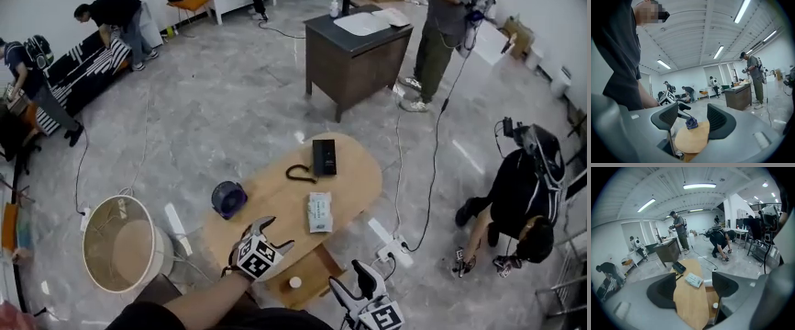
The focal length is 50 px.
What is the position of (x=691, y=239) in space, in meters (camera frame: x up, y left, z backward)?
(0.541, 0.077, -2.616)

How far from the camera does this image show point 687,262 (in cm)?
85.3

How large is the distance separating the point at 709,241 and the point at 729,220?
1901mm

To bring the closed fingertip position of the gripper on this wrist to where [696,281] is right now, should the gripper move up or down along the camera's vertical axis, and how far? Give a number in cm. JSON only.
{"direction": "down", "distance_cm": 28.8}

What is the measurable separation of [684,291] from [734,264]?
139.3 centimetres

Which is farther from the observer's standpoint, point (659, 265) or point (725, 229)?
point (725, 229)

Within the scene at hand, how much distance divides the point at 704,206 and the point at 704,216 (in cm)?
115.7

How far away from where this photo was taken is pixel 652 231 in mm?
3270

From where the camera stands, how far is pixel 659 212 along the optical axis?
9.292ft

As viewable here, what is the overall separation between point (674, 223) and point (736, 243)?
3109mm

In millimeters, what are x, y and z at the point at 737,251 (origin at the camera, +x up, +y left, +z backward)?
(-81, -1775, -1491)

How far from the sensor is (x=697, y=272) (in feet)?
2.015

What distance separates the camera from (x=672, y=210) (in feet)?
10.567

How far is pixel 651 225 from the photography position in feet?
10.244

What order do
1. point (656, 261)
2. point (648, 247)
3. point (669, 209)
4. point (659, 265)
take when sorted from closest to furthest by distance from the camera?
point (659, 265)
point (656, 261)
point (648, 247)
point (669, 209)

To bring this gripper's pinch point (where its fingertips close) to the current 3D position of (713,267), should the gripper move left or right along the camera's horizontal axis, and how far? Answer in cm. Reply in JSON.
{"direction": "right", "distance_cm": 52.1}

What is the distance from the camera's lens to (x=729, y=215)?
2.247 metres

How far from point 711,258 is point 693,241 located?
148.2cm

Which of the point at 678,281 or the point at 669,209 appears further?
the point at 669,209

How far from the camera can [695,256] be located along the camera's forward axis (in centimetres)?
175.5

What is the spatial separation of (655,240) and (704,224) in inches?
199.39

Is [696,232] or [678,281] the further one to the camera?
[696,232]

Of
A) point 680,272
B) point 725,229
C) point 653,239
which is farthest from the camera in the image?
point 653,239

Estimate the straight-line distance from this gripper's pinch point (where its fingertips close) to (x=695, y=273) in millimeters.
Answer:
577

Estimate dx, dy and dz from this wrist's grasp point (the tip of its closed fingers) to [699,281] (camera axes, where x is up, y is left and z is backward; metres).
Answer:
(-0.290, -0.059, -0.346)

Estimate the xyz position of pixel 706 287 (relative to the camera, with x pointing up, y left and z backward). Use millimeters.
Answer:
(-453, -156, -466)

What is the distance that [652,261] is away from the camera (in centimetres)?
183.5
